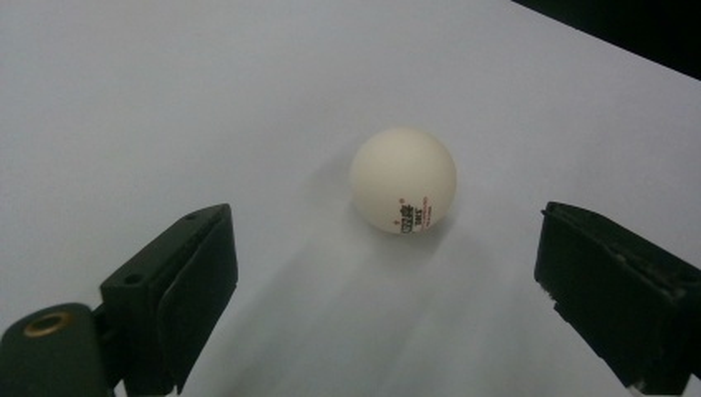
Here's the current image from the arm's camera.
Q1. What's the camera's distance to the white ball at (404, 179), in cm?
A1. The distance from the camera to the white ball at (404, 179) is 11.9 cm.

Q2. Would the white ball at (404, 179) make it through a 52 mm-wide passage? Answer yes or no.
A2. yes

